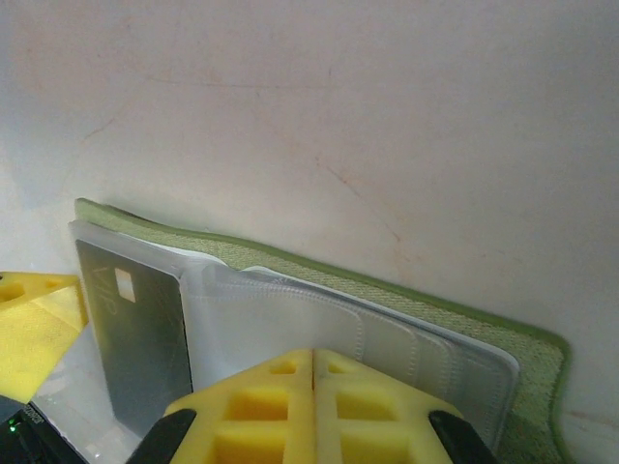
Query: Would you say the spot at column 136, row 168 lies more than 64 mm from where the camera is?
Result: Yes
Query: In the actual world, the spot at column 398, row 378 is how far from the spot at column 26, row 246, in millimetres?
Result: 232 mm
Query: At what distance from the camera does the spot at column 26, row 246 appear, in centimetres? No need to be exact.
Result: 22 cm
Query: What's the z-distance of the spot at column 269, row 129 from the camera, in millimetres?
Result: 91 mm
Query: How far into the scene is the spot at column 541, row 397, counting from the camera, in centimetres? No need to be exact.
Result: 7 cm
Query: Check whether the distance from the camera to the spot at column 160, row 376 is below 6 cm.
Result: No
